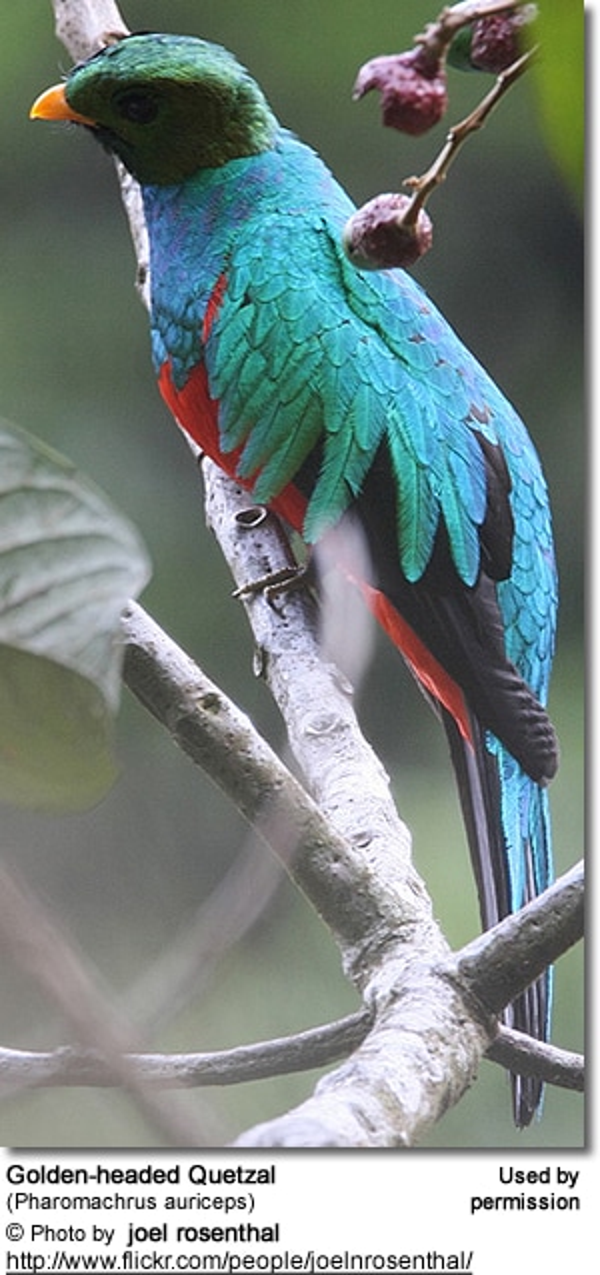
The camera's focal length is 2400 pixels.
Q1. Longest side of the bird — how long?
a. 126cm
b. 65cm
c. 34cm
A1. c

